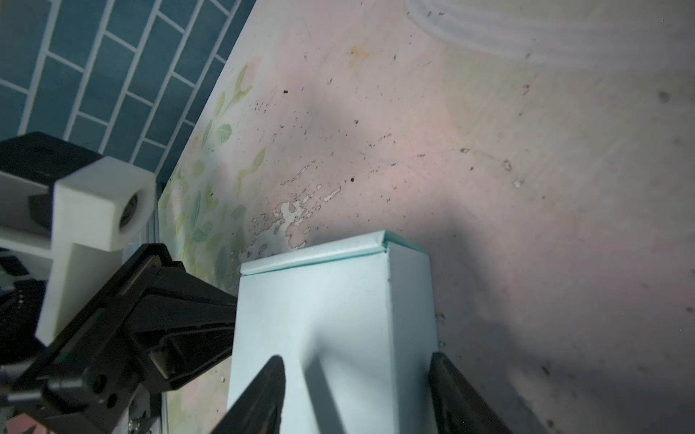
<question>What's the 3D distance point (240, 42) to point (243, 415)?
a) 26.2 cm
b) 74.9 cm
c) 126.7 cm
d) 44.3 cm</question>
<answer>d</answer>
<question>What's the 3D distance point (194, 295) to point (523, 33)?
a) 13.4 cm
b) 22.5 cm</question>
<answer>b</answer>
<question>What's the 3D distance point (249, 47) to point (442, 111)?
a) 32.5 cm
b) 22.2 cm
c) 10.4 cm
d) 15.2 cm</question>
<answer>a</answer>
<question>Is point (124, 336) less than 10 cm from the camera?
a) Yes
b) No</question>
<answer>b</answer>
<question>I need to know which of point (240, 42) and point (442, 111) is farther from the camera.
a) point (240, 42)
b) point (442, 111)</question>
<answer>a</answer>
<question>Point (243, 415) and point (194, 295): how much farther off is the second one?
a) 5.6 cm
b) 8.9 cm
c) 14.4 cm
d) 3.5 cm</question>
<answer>b</answer>
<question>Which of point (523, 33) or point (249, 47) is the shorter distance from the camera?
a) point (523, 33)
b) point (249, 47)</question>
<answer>a</answer>
